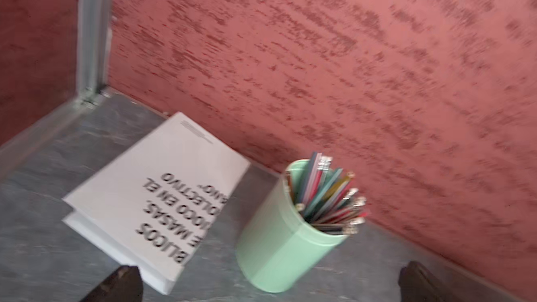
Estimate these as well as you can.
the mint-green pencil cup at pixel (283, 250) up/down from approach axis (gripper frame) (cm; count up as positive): -18.9
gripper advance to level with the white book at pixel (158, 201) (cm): 21.5
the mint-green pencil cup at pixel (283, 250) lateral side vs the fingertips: right
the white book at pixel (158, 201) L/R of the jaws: left
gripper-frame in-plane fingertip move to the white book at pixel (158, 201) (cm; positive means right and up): (-14.8, -16.2)
